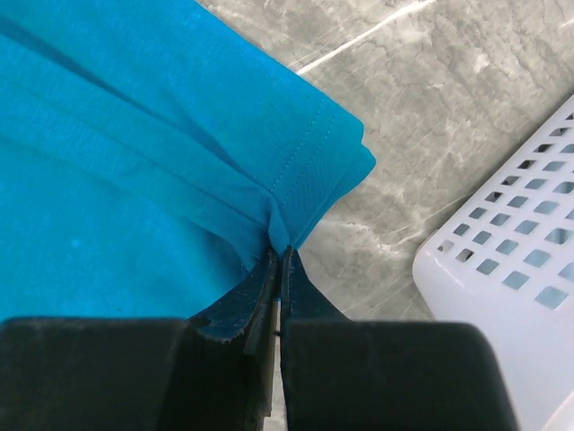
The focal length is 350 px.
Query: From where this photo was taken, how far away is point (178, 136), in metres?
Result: It's about 0.127 m away.
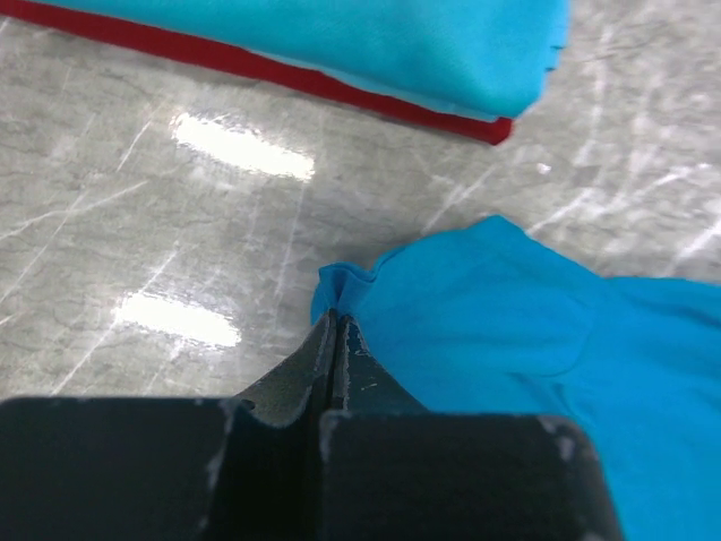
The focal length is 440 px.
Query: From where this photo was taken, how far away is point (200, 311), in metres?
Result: It's about 0.251 m away.
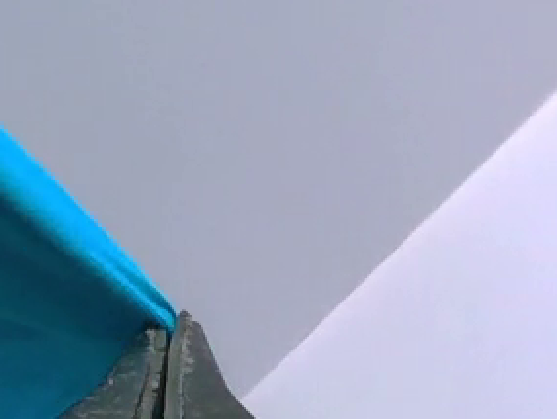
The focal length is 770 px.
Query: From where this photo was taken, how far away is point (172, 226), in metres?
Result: It's about 0.849 m away.
